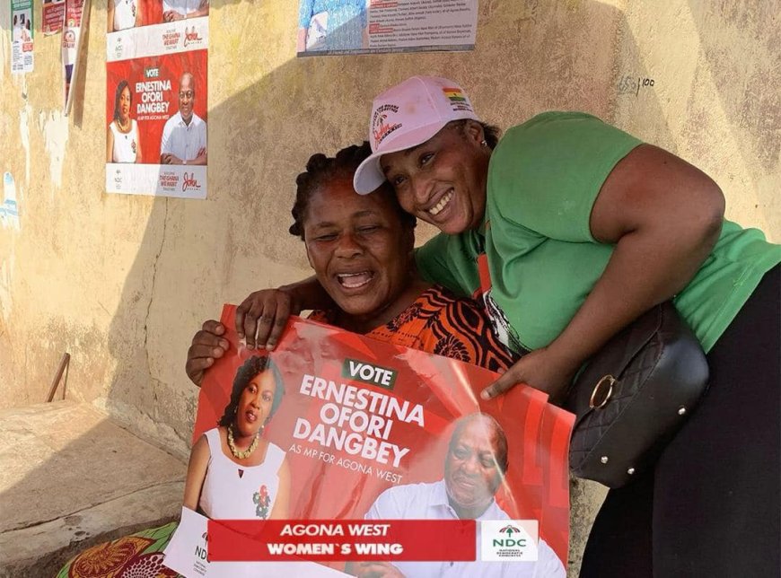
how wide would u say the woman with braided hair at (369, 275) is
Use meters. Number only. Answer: 0.4
